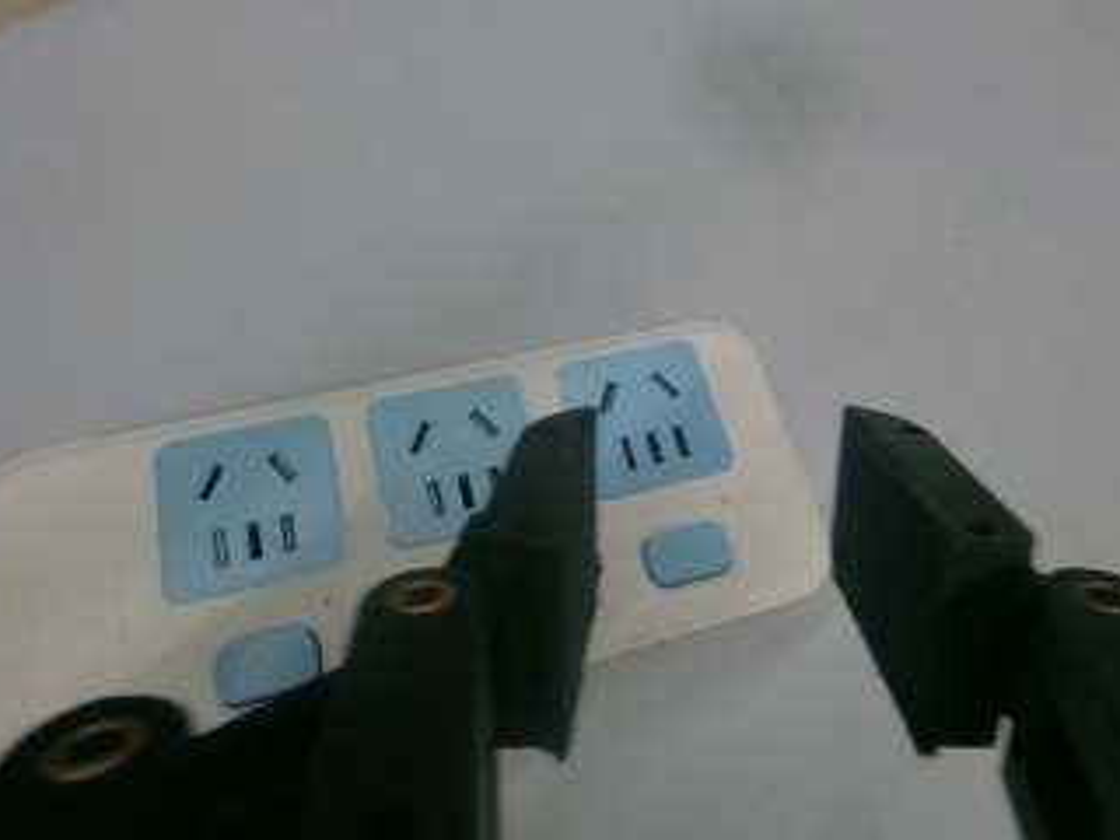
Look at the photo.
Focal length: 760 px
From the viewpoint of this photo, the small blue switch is 16.2 cm away.
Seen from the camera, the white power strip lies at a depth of 15.6 cm.
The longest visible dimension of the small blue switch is 1.9 cm.
